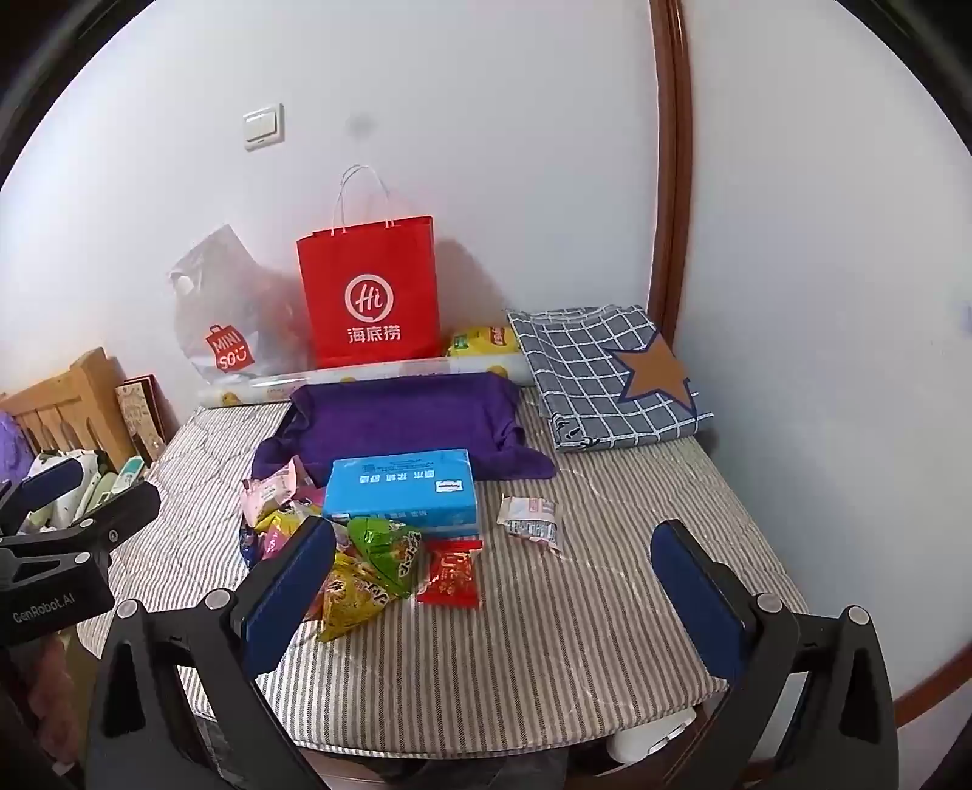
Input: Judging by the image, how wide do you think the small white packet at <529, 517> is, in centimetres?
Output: I'd say 6.6 centimetres.
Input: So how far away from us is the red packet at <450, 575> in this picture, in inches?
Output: The camera is 12.5 inches from the red packet at <450, 575>.
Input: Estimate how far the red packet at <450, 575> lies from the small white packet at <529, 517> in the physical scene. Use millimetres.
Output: I get 105 millimetres.
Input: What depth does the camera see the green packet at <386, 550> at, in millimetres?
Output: 298 millimetres from the camera.
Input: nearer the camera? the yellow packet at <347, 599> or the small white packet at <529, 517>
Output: The yellow packet, it seems.
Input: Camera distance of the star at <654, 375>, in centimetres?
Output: It's roughly 57.1 centimetres from the lens.
